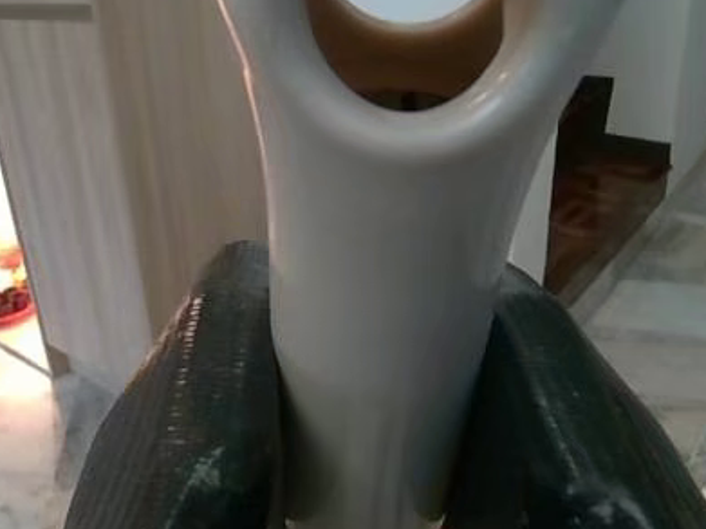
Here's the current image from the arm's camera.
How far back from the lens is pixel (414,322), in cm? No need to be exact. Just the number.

6

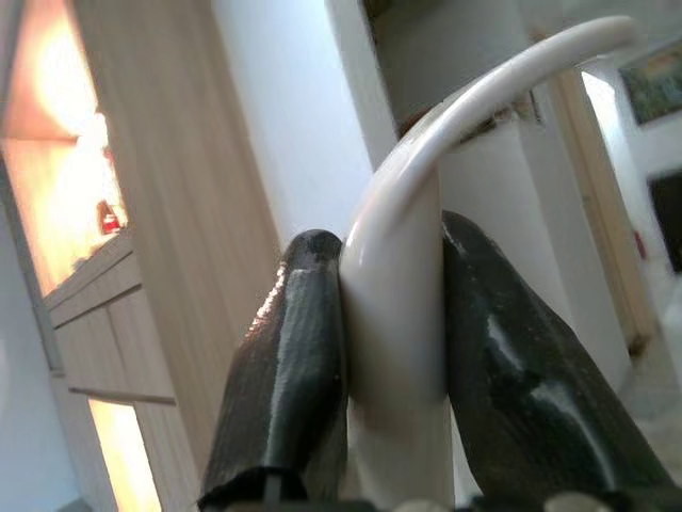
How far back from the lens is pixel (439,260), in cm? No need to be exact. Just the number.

7

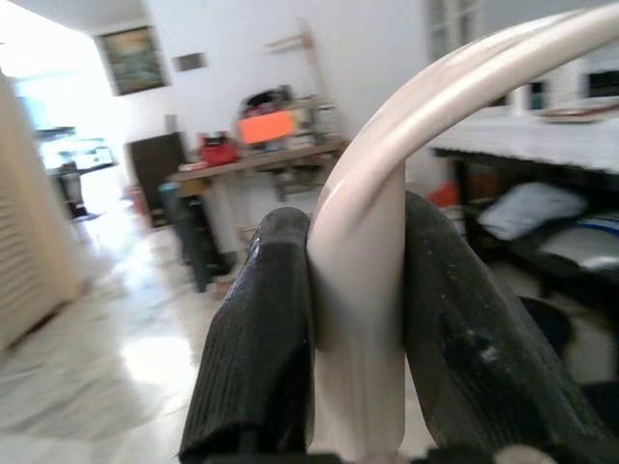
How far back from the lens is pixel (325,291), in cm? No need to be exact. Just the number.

8

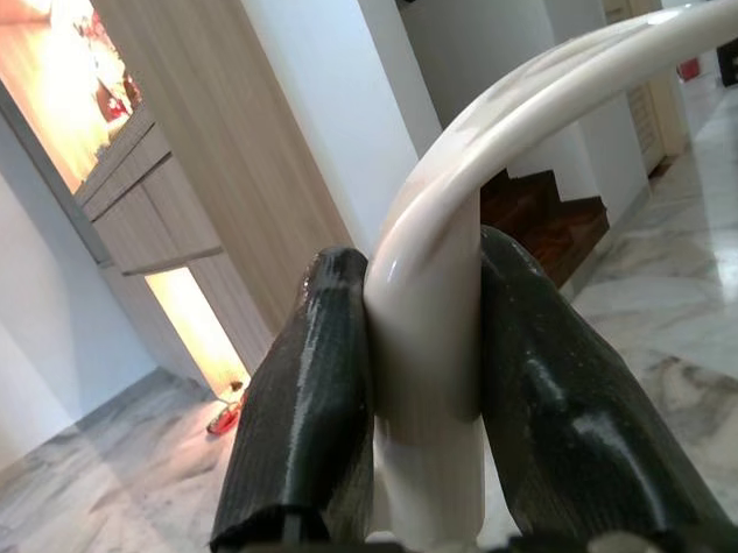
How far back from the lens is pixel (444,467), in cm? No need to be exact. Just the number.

9

